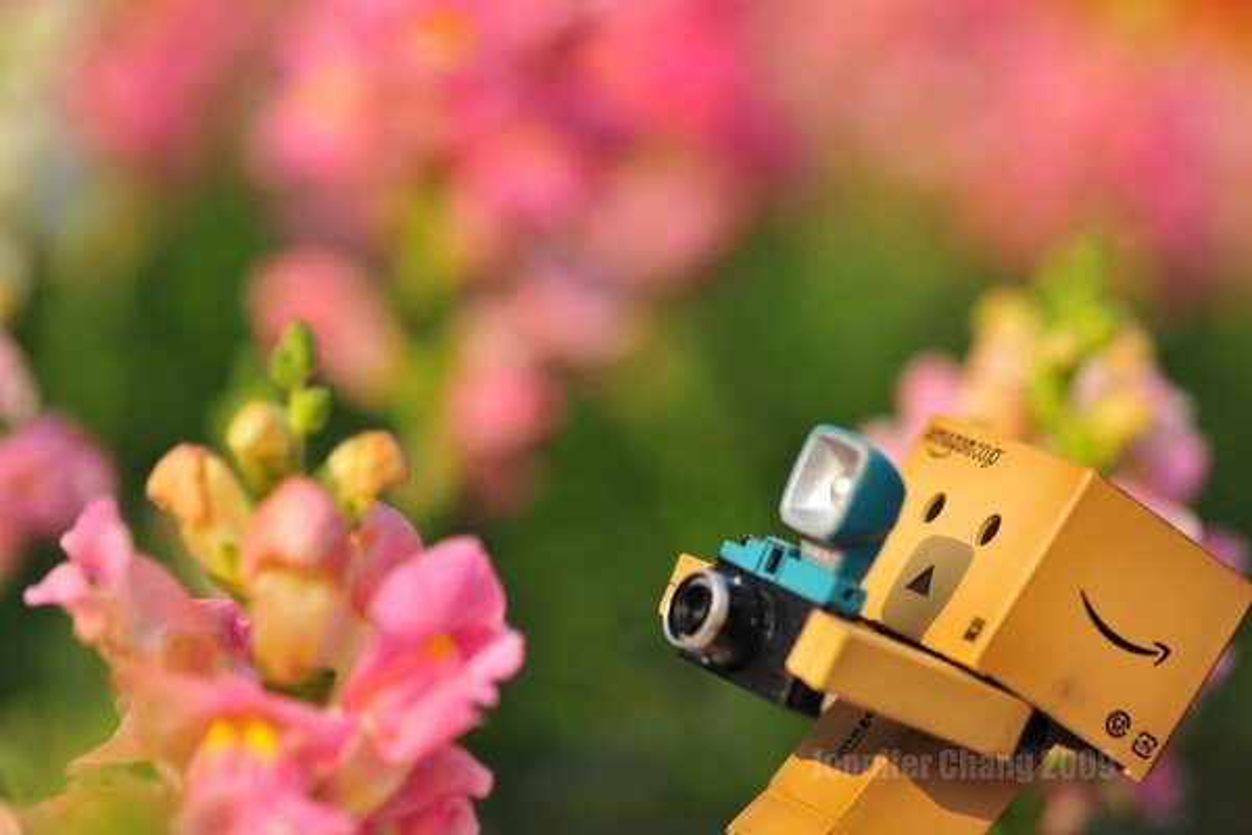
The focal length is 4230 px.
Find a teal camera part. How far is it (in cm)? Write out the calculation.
Location: (798, 573)
Opposite edges: (725, 543), (862, 600)
Size in pixels = √((862 − 725)² + (600 − 543)²) = 148 px
Physical size ≈ 1.6 cm
Depth = focal length × physical size ÷ size in pixels = 4230 × 1.6 ÷ 148 = 45.7 cm
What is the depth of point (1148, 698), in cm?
47.1
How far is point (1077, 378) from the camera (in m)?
0.587
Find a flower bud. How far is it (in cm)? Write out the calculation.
Location: (297, 581)
Opposite edges: (297, 476), (297, 683)
Size in pixels = 683 − 476 = 207 px
Physical size ≈ 2.1 cm
Depth = focal length × physical size ÷ size in pixels = 4230 × 2.1 ÷ 207 = 42.9 cm
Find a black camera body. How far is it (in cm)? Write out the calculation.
Location: (743, 633)
Opposite edges: (683, 579), (821, 704)
Size in pixels = √((821 − 683)² + (704 − 579)²) = 186 px
Physical size ≈ 2.0 cm
Depth = focal length × physical size ÷ size in pixels = 4230 × 2.0 ÷ 186 = 45.5 cm
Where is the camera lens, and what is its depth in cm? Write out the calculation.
Location: (716, 616)
Opposite edges: (670, 600), (764, 635)
Size in pixels = √((764 − 670)² + (635 − 600)²) = 100 px
Physical size ≈ 1.1 cm
Depth = focal length × physical size ÷ size in pixels = 4230 × 1.1 ÷ 100 = 46.5 cm
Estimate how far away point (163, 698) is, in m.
0.428
